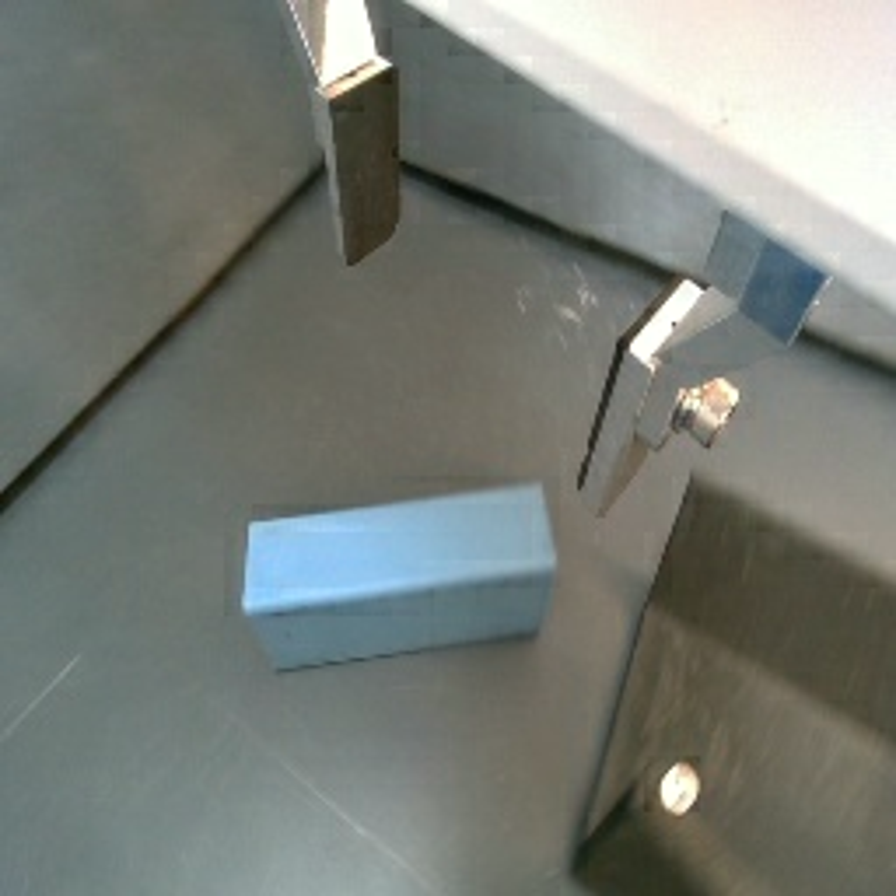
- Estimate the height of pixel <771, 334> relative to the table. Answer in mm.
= 132
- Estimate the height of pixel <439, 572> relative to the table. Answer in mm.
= 40
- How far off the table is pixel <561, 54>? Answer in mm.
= 164
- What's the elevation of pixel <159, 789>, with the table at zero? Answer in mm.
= 0
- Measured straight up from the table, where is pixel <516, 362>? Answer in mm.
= 0
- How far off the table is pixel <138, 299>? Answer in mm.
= 19
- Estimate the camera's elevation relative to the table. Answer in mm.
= 196
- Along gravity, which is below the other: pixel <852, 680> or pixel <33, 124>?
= pixel <852, 680>
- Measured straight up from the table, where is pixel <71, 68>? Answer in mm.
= 79
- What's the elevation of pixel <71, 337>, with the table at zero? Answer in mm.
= 24
